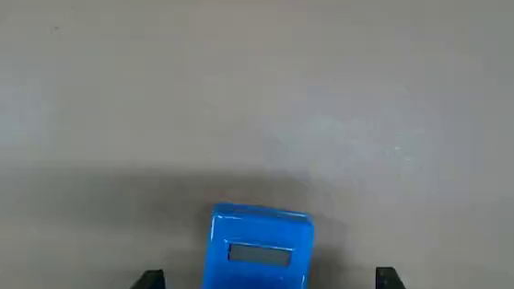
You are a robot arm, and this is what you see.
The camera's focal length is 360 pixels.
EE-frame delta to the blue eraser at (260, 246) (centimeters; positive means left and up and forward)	+1, +0, +2
